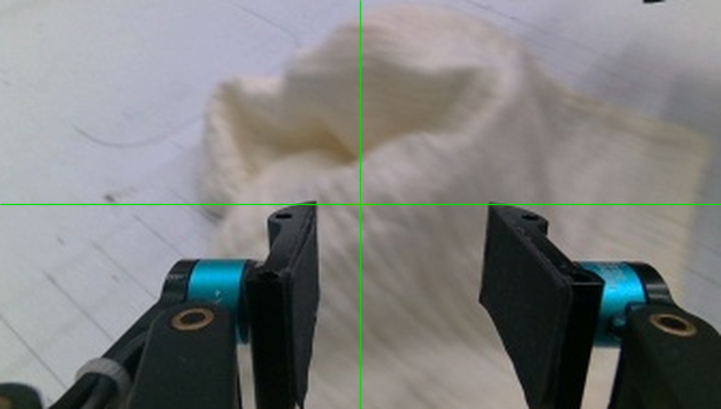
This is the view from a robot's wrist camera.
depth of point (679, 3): 15.8 inches
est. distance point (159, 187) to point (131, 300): 2.3 inches
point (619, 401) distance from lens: 2.8 inches
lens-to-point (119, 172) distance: 8.5 inches
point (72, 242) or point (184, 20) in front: point (72, 242)
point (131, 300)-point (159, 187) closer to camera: point (131, 300)
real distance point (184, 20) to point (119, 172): 5.6 inches
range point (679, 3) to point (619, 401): 17.8 inches
